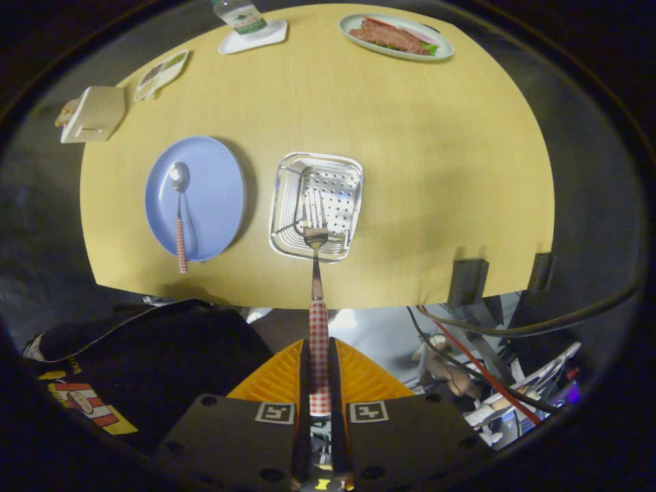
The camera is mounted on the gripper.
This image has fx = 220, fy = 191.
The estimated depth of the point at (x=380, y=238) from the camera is 11.8 inches.
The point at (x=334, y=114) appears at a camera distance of 9.9 inches.
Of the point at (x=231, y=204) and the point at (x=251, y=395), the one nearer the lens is the point at (x=251, y=395).
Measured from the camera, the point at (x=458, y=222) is 11.3 inches away.
